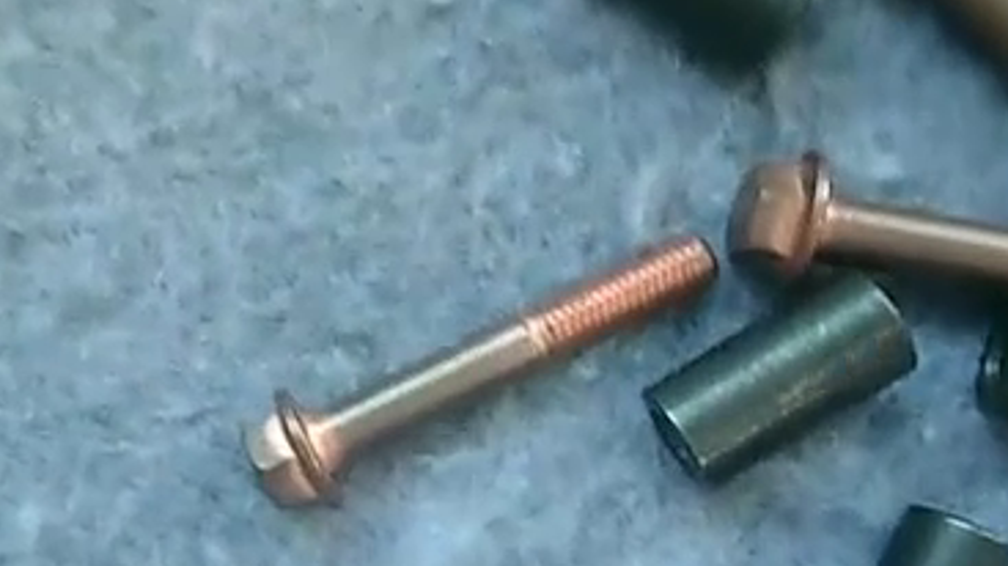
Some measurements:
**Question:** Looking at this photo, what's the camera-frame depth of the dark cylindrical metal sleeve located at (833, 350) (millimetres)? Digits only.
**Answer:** 172

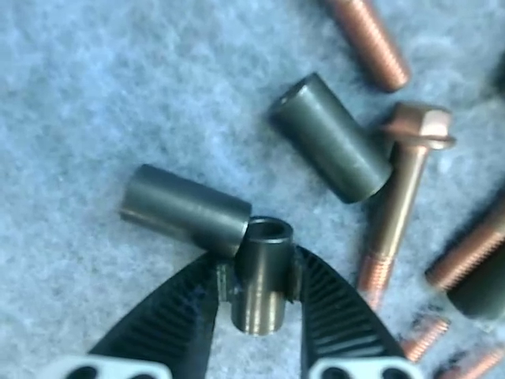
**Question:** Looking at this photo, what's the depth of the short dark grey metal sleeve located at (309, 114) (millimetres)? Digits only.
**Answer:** 87

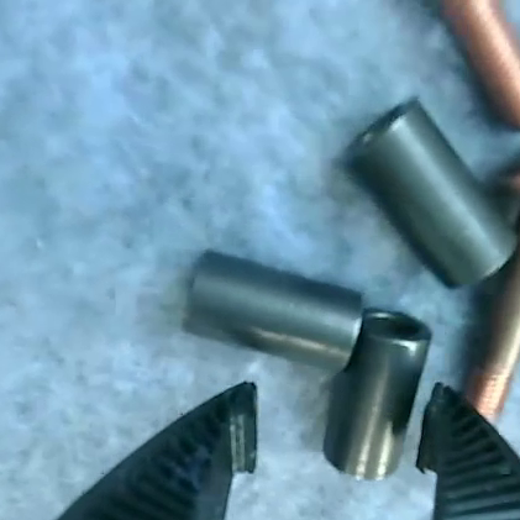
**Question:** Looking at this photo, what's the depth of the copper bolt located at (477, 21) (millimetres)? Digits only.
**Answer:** 98

